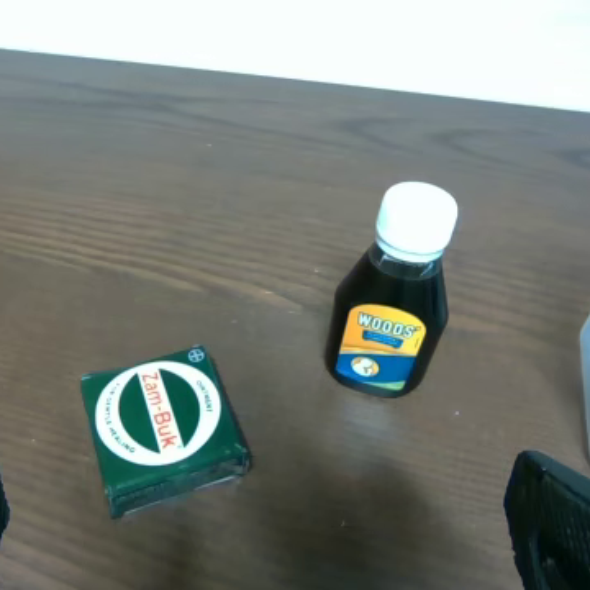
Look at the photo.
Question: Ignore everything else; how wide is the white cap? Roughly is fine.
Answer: 3 cm

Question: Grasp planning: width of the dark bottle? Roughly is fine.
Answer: 5 cm

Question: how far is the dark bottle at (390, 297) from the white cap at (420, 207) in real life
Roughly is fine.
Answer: 4 cm

